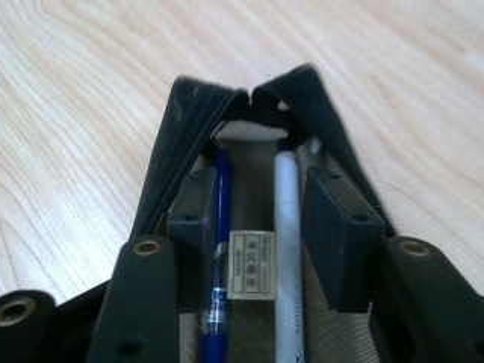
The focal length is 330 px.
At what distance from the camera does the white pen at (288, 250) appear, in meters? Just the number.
0.153
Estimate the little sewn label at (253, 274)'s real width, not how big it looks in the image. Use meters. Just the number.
0.022
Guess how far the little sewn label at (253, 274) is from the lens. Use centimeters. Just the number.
15.4
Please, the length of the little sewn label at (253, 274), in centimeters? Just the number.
3.2
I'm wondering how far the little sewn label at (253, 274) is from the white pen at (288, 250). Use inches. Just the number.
0.8
